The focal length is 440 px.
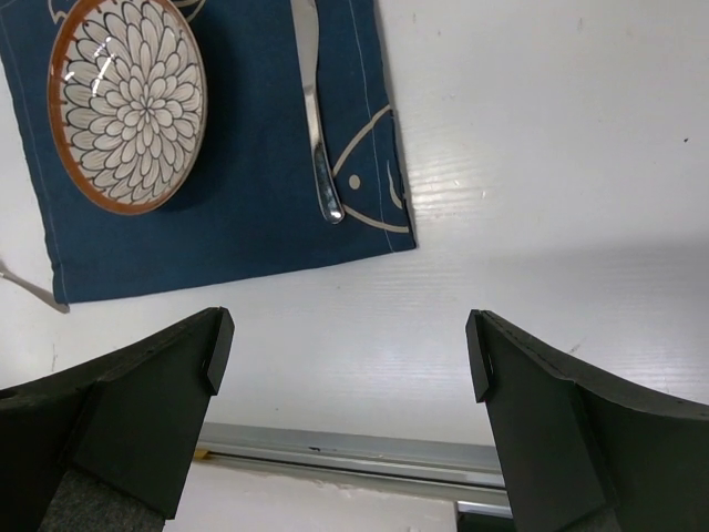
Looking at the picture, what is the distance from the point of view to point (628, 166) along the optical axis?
27.9 cm

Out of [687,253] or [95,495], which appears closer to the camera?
[95,495]

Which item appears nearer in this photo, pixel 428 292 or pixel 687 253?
pixel 687 253

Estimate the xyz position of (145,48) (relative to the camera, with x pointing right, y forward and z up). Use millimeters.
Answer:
(-209, 412, 205)

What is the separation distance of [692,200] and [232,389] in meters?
0.42

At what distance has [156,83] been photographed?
41.3 centimetres

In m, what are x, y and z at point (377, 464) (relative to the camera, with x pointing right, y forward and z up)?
(0.011, 0.388, -0.181)

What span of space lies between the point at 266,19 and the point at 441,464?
1.323 feet

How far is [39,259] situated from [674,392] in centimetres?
67.2

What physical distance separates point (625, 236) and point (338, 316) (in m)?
0.23

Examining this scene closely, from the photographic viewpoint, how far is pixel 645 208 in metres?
0.28

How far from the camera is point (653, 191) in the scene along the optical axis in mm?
275

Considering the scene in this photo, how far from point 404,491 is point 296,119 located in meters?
0.33

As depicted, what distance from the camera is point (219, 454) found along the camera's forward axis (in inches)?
18.52

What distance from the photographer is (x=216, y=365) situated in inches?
5.63

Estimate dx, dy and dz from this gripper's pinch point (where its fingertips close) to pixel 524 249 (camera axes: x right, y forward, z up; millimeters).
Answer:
(121, 162, 28)

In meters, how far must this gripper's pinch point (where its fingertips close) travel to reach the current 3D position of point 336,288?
0.23

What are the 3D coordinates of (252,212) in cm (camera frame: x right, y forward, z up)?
(-10.3, 39.7, 4.6)

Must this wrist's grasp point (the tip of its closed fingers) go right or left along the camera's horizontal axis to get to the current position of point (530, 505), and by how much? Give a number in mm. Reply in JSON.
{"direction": "right", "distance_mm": 44}

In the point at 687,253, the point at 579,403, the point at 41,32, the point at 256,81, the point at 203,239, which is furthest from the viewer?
the point at 41,32

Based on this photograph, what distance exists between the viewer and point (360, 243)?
1.175ft

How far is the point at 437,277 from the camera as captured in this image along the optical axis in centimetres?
34.0

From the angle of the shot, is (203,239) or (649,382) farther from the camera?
(203,239)

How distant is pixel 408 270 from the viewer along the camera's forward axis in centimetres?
34.8

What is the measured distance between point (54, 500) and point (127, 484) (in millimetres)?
21

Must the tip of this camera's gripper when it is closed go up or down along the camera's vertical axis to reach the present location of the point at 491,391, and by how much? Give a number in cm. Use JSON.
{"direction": "down", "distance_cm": 1.9}

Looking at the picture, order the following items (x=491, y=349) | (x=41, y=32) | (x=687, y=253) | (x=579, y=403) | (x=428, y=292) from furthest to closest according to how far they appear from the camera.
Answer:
(x=41, y=32), (x=428, y=292), (x=687, y=253), (x=491, y=349), (x=579, y=403)
